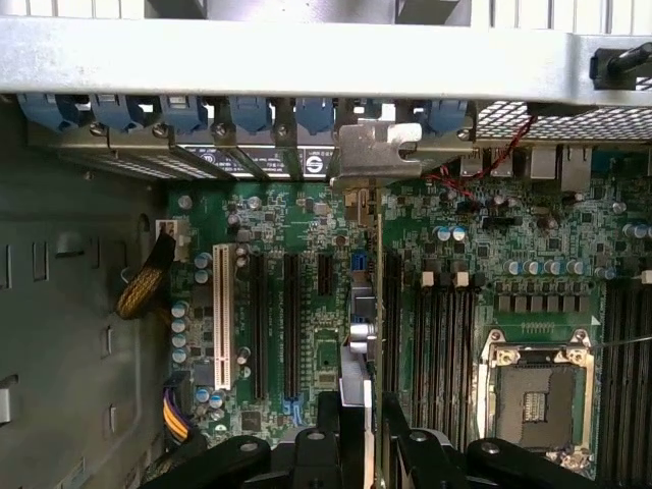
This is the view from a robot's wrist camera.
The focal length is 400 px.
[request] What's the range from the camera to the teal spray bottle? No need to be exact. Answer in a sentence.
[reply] I'd need a view that shows the teal spray bottle, and this one doesn't.
